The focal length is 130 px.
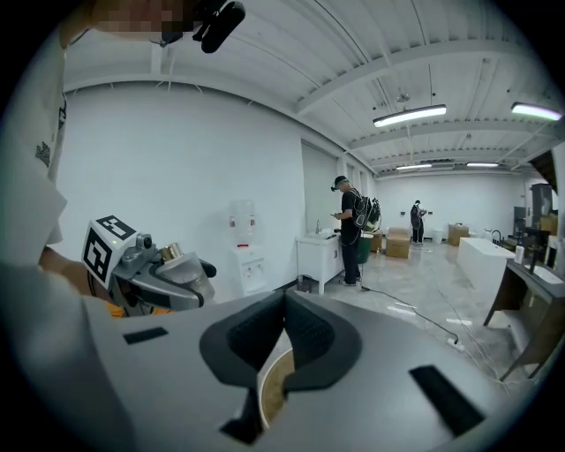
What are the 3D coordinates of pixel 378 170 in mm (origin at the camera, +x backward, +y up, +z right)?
(-4661, 2306, 3910)

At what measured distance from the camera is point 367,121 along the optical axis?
2.02m

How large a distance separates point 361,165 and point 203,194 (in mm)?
4913

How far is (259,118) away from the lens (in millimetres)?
1623

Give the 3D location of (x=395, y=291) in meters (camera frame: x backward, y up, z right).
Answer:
(-1.568, -1.009, 1.709)

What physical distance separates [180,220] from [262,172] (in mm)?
1152

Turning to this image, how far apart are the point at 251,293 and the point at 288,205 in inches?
51.74

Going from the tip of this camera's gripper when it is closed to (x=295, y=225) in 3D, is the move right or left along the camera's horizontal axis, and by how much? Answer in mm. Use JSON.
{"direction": "right", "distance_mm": 180}

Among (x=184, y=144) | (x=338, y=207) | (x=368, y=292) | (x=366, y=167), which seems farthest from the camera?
(x=366, y=167)

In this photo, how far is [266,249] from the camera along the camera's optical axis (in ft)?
5.87

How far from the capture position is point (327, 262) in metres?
1.86

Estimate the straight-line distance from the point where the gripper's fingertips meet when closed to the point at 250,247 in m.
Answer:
1.29

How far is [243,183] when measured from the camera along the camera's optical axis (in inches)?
61.13

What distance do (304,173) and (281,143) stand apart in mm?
746

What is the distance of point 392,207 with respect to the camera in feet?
15.14

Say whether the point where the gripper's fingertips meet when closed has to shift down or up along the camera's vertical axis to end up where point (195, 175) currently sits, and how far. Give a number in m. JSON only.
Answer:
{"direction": "up", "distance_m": 0.592}

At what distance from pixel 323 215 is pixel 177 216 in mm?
2608

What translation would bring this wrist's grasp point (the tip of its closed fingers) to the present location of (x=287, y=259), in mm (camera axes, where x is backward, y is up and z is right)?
(-1928, -461, 52)

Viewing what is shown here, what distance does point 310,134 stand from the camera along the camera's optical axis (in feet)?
7.59

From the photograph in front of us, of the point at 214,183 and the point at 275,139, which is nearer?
the point at 214,183

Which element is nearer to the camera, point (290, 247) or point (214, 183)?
point (214, 183)

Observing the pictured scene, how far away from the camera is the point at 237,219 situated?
1264 mm

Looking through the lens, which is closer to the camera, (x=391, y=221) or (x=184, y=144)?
(x=184, y=144)

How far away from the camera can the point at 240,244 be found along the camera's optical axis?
51.70 inches

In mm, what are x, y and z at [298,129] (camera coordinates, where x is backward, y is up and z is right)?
(-2122, 1772, 263)

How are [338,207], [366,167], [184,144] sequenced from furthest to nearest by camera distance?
[366,167] → [338,207] → [184,144]

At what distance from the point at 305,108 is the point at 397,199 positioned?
204.14 inches
